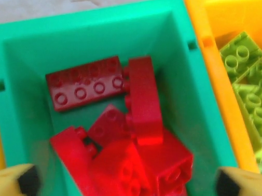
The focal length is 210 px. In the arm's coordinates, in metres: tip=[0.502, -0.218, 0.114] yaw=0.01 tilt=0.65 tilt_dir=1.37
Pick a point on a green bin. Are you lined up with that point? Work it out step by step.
Green bin: pixel (180, 42)
Where the gripper would land if it went straight down: (118, 166)
Gap right in the picture ≈ 0.037 m
Gap up in the picture ≈ 0.076 m
Picture right, in the arm's axes = (cos(yaw), sin(yaw)) = (cos(0.01), sin(0.01)) = (1.000, 0.010)
Picture up, in the arm's axes = (-sin(yaw), cos(yaw)) = (-0.010, 1.000)
Move = gap right · picture right + gap up · picture up = 0.037 · (1.000, 0.010) + 0.076 · (-0.010, 1.000) = (0.036, 0.076) m
New position = tip + move = (0.502, -0.218) + (0.036, 0.076) = (0.538, -0.142) m
Distance to move = √(0.036² + 0.076²) = 0.084 m
Lined up (within 0.02 m)? 0.084 ≥ 0.02, so no
